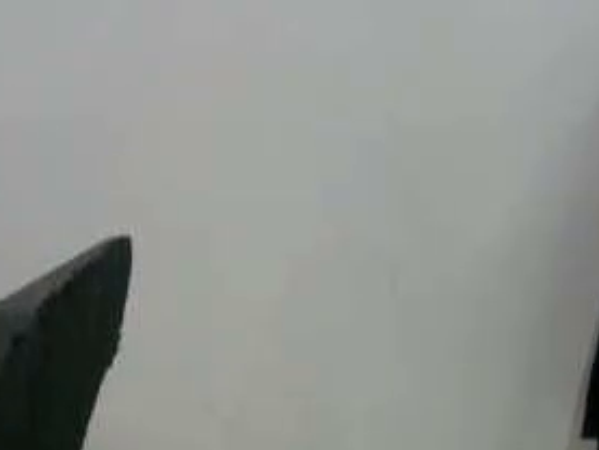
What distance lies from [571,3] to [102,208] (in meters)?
0.341

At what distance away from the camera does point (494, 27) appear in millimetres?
445

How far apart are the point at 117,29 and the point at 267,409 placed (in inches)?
9.60

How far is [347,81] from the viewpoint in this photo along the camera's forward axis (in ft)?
1.542

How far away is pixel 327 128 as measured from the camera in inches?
18.99

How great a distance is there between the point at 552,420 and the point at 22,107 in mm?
428

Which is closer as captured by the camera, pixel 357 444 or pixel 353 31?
pixel 353 31

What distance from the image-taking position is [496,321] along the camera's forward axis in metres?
0.510

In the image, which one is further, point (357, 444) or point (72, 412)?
point (357, 444)

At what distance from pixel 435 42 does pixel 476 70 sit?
0.030 m

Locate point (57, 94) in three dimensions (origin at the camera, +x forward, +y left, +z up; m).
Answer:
(0.503, 0.166, 0.067)

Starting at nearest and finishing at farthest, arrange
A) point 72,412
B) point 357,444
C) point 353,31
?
point 72,412
point 353,31
point 357,444

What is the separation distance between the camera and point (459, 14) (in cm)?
44.6

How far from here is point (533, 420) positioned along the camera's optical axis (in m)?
0.533

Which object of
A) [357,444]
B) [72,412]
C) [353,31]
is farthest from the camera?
[357,444]

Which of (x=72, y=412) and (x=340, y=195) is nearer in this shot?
(x=72, y=412)

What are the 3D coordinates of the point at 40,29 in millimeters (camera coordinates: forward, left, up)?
(490, 173, 98)

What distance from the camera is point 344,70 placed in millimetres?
468

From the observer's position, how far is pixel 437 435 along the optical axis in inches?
21.62

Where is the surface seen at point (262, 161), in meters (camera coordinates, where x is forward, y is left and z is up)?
(0.497, 0.024, 0.033)

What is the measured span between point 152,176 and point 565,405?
1.098 ft

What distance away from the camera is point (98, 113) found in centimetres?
50.3

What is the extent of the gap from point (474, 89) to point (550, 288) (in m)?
0.126
